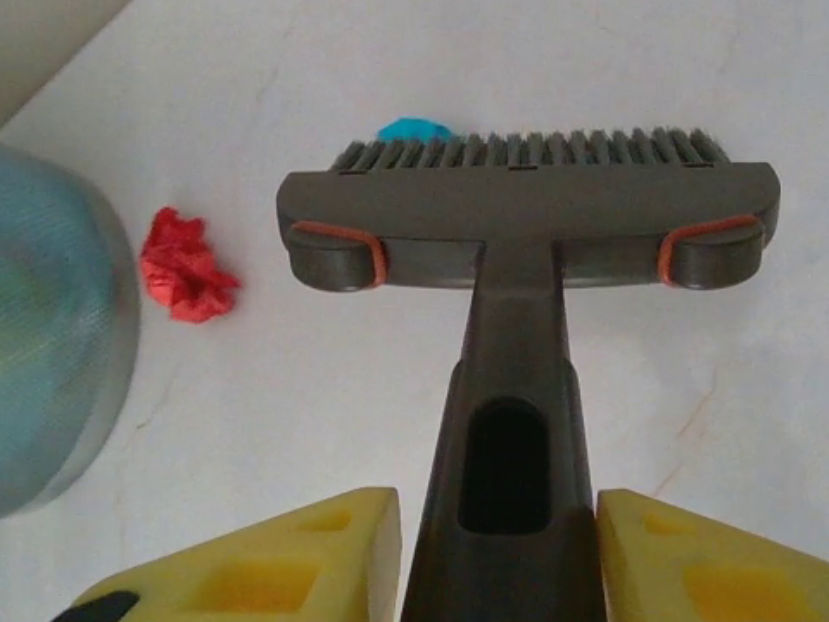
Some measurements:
How wide does the hand have to open to take the red scrap (centimetres)? Format: JSON -> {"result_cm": 3.8}
The red scrap or the brush, which one's closer? Format: JSON -> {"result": "brush"}
What's the physical length of the red scrap (centimetres)? Format: JSON -> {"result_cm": 6.2}
